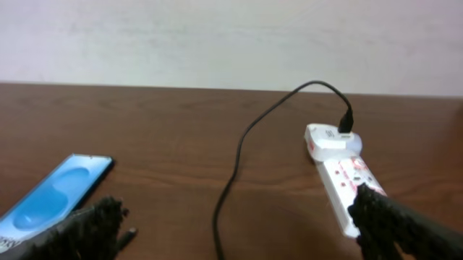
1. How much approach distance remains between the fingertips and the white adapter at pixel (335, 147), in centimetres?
21.7 cm.
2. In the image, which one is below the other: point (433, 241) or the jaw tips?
Point (433, 241).
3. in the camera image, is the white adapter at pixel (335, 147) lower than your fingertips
No.
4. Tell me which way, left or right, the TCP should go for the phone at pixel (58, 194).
Left.
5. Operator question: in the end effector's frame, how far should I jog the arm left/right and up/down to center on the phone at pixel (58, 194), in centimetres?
Left: 22.1 cm; down: 13.1 cm.
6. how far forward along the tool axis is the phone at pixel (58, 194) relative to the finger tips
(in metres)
0.164 m.
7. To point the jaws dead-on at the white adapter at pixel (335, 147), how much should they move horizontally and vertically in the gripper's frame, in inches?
Right: 5.8 in; down: 3.5 in.
